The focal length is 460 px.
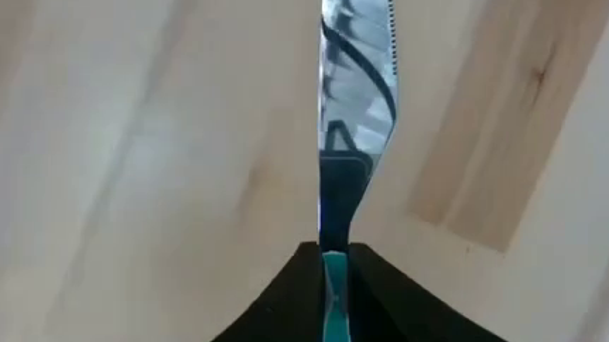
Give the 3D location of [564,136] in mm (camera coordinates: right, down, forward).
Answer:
(69, -9, 122)

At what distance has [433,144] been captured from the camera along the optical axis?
121 mm

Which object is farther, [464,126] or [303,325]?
[464,126]

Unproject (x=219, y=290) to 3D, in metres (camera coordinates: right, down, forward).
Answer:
(-0.023, 0.032, 0.122)

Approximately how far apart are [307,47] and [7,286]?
0.341 ft

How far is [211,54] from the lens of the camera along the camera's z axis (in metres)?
0.120

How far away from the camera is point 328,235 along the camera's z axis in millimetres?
106

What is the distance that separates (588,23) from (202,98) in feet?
0.337

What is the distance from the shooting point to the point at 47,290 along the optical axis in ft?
0.401

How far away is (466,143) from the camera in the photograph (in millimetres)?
121

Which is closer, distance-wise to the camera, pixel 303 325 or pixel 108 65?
pixel 303 325

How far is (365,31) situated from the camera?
0.372ft

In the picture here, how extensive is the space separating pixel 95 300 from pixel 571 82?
5.51 inches

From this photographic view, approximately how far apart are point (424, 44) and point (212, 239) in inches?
2.98

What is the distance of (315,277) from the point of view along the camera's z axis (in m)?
0.085

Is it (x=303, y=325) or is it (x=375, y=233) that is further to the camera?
(x=375, y=233)

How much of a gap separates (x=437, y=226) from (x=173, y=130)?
0.245ft

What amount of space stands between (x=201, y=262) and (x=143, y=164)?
1.19 inches

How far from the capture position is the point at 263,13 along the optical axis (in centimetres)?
12.0

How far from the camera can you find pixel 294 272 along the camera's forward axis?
88mm

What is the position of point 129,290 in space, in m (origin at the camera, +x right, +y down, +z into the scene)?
(-0.048, 0.033, 0.122)
